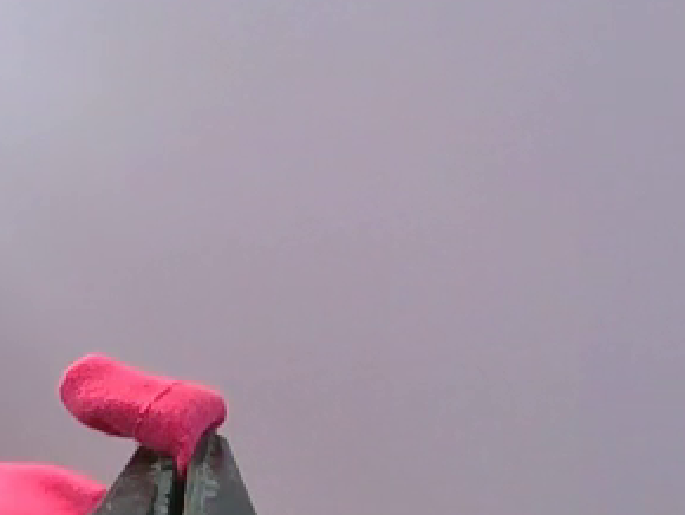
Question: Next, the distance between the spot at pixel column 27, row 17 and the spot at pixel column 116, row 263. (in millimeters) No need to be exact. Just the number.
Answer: 246

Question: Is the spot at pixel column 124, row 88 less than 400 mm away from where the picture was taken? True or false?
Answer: False

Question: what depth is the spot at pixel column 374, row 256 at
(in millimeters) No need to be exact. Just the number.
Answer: 815

